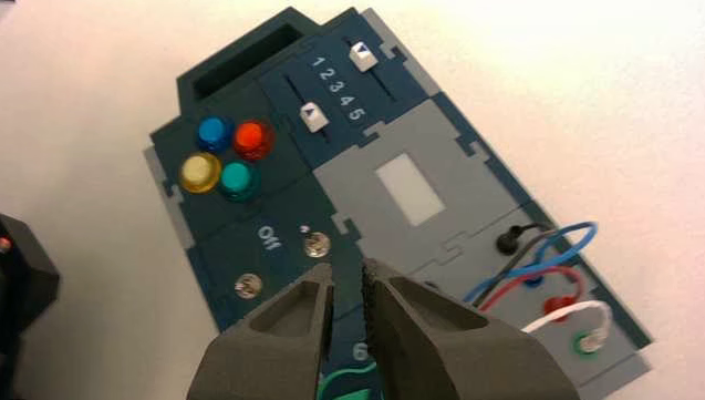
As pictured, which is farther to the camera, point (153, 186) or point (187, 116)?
point (153, 186)

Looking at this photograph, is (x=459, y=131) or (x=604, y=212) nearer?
(x=459, y=131)

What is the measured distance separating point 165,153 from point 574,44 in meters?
0.364

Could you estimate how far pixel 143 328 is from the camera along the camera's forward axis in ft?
1.325

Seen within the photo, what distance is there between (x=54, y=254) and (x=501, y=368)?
49.0 cm

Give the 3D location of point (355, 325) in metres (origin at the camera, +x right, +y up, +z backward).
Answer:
(0.001, -0.077, -0.291)

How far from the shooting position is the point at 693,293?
1.128 feet

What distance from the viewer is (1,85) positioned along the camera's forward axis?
54.6 cm

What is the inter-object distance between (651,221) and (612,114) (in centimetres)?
9.3

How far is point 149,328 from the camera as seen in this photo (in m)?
0.403

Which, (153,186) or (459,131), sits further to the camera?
(153,186)

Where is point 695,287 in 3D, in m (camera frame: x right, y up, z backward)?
(0.239, -0.061, -0.345)

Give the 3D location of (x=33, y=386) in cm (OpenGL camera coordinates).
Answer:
(-28.6, -16.7, -40.2)

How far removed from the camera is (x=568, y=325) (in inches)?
10.67

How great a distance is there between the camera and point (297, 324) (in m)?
0.093

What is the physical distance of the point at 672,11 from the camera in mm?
422

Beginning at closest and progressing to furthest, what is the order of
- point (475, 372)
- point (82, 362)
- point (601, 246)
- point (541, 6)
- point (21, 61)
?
point (475, 372)
point (601, 246)
point (82, 362)
point (541, 6)
point (21, 61)

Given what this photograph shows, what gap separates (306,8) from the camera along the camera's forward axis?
49.9cm

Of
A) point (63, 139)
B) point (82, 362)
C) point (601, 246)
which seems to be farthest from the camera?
point (63, 139)

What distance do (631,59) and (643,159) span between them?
3.67 inches

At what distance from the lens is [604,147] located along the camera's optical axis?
39.0 centimetres

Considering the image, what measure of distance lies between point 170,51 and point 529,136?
386mm

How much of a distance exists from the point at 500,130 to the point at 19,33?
60.1 centimetres
